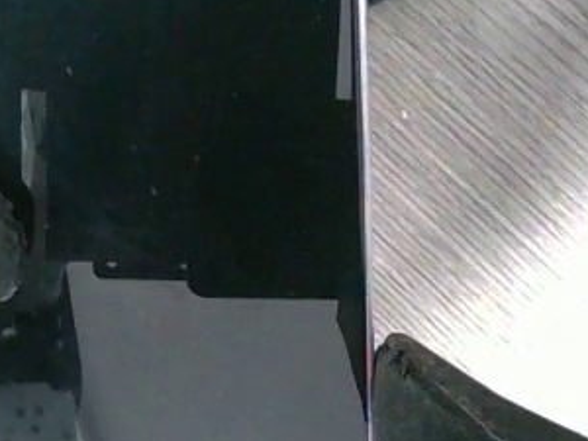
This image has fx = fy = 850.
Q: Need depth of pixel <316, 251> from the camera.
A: 12.9 cm.
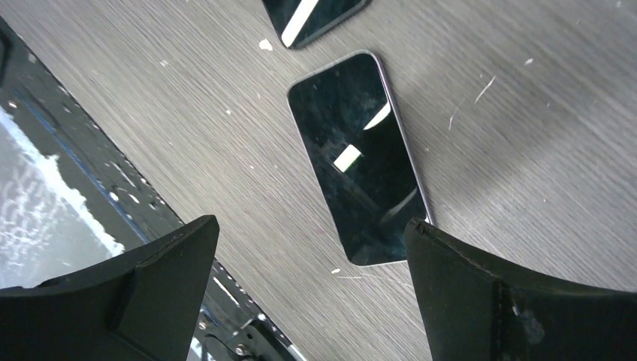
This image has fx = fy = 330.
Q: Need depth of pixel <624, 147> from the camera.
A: 17.2 cm.
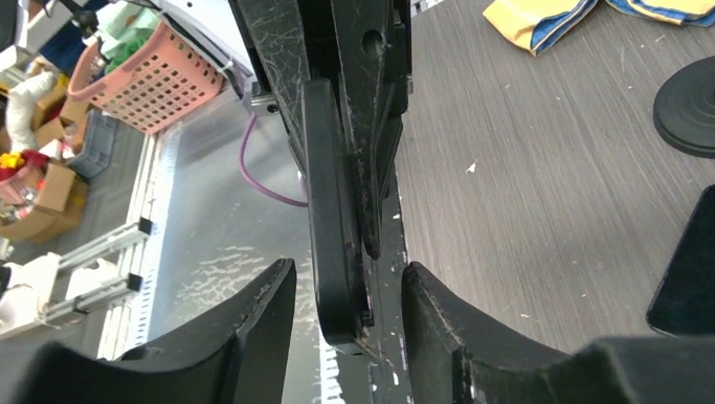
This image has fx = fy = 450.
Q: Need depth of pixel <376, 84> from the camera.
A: 16.4 cm.
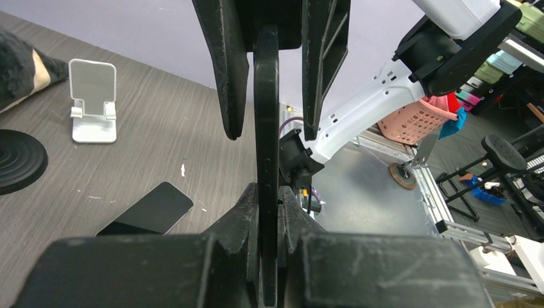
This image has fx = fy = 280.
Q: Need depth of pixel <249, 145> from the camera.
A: 64.4 cm.
